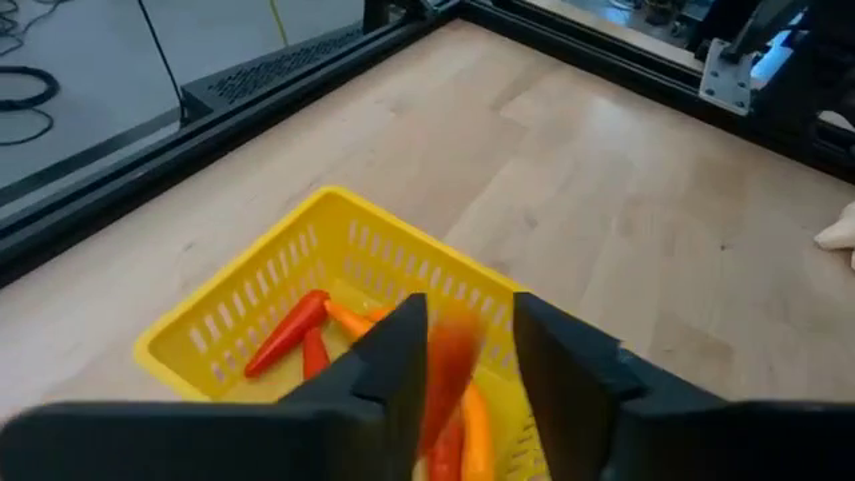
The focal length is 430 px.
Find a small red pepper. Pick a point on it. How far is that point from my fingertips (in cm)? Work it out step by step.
Where the fingertips would meet: at (471, 320), depth ~ 11.0 cm
Small red pepper: at (307, 314), depth ~ 21.1 cm
Forward = object depth - fingertip depth = 21.1 - 11.0 = 10.1 cm
Right of the fingertips ~ -7.0 cm
Down from the fingertips ~ 1.5 cm
Straight-line distance = sqrt(forward**2 + right**2 + down**2) = sqrt(10.1**2 + (-7.0)**2 + 1.5**2) = 12.4 cm
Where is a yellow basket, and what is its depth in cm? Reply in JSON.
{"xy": [339, 247], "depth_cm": 22.6}
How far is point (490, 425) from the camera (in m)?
0.204
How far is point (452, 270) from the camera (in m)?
0.202
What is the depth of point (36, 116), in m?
1.454
